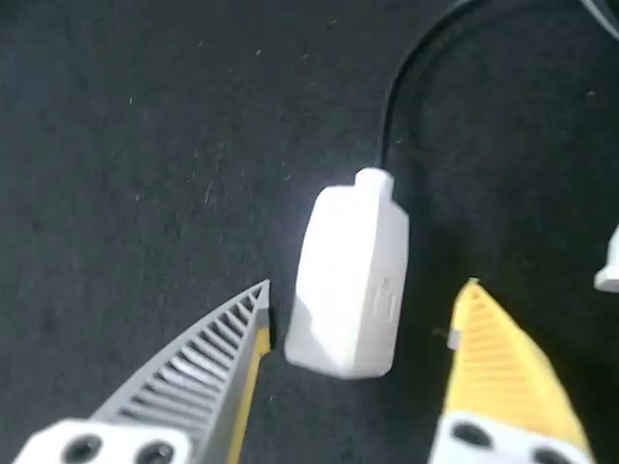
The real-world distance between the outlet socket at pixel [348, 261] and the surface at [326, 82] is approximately 8 cm.
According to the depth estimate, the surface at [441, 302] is 13 cm from the camera.
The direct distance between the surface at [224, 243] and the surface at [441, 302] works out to 8 cm.
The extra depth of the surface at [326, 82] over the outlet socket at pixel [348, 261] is 5 cm.
